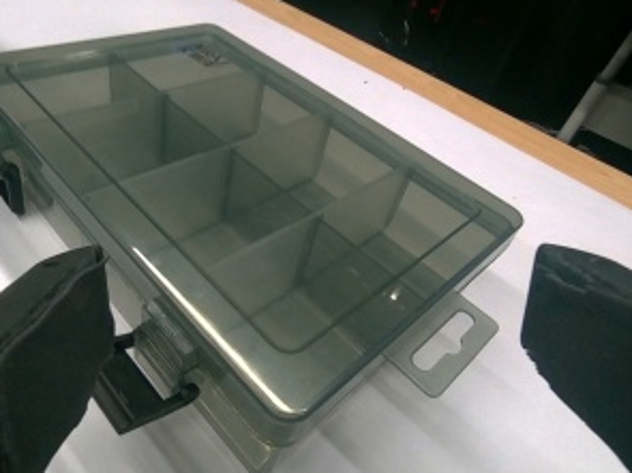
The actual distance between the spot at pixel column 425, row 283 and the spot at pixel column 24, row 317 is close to 0.117 meters.
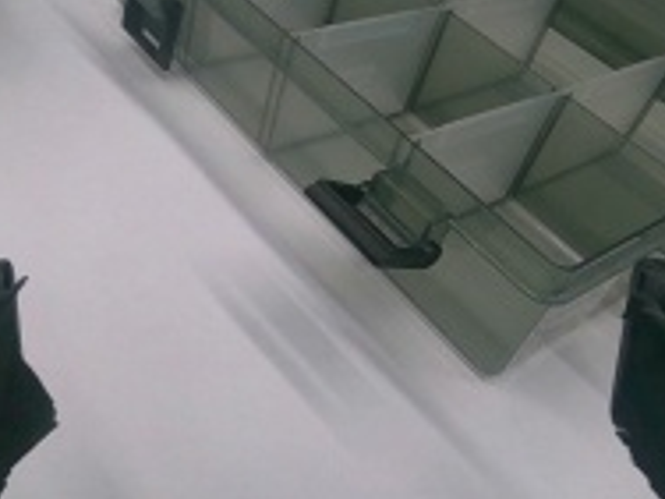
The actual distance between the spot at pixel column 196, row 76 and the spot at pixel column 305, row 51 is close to 0.059 meters.
